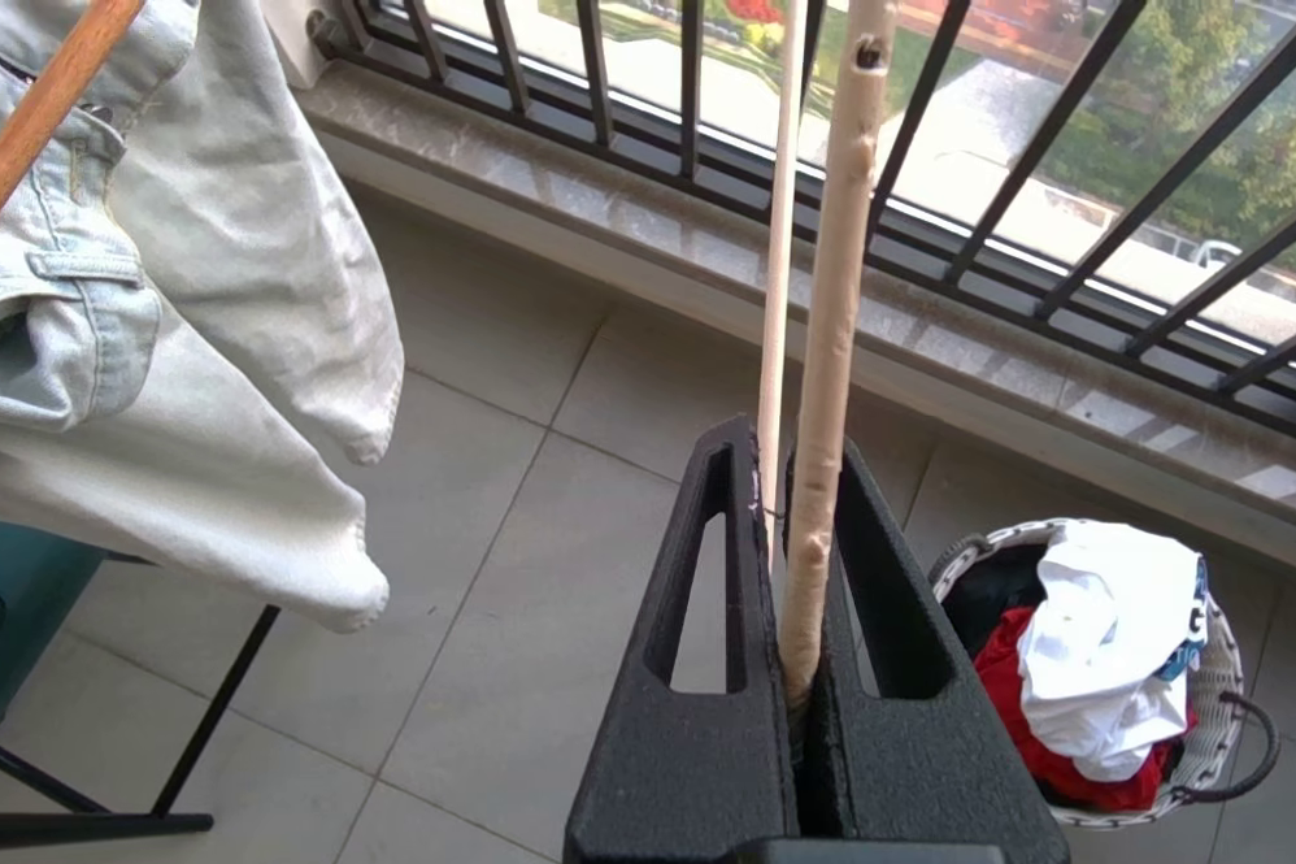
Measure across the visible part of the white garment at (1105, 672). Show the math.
Physical span ≈ 29.4 cm
Opposite edges: (1083, 775), (1136, 528)
Span in the image = sqrt((1136 - 1083)^2 + (775 - 528)^2) = 253 px
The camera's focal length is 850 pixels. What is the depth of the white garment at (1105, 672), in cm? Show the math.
Distance from the camera = focal length * physical span / span in the image = 850 * 29.4 / 253 = 98.8 cm
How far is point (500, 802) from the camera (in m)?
1.275
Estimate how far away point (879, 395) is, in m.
1.350
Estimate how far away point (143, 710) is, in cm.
129.1
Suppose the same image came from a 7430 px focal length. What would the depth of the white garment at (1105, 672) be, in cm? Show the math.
Distance from the camera = focal length * physical span / span in the image = 7430 * 29.4 / 253 = 863.4 cm
